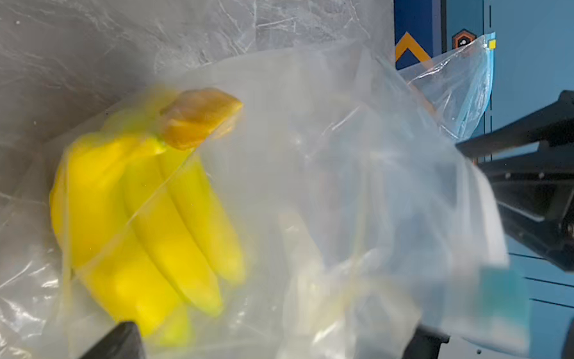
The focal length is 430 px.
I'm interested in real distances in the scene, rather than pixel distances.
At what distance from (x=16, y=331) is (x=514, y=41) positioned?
69.8 centimetres

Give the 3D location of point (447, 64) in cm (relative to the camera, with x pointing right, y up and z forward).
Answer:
(22.6, 15.0, 56.2)

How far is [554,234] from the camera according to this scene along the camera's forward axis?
0.701ft

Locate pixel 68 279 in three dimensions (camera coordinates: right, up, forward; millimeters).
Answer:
(-114, -46, 268)

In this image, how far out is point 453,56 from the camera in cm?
55.3

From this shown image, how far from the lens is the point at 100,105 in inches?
11.59

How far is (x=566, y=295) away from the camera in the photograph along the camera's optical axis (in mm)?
701

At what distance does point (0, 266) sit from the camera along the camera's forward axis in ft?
0.88

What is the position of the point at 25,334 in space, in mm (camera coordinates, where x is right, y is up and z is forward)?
(-140, -76, 284)

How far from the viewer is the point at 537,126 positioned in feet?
0.72

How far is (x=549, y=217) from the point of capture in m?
0.21

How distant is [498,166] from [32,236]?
0.26 metres

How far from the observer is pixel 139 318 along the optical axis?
23.7 centimetres

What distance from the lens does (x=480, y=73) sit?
563 mm
